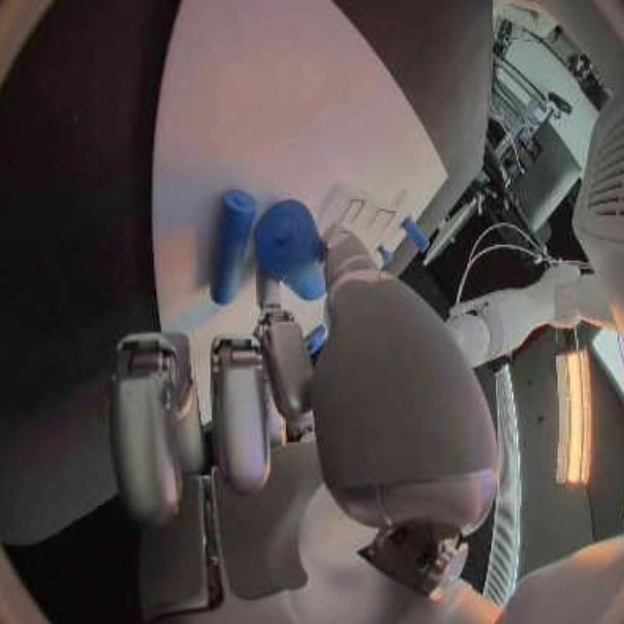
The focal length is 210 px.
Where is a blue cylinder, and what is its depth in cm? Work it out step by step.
Location: (236, 242)
Endpoints: (225, 303), (240, 190)
Apparent size = √((240 - 225)² + (303 - 190)²) = 114 px
True size ≈ 4.7 cm
Distance = focal length · true size / apparent size = 210 · 4.7 / 114 = 8.7 cm
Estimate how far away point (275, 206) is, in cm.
10.6
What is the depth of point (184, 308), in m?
0.108
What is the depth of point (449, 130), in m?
0.183
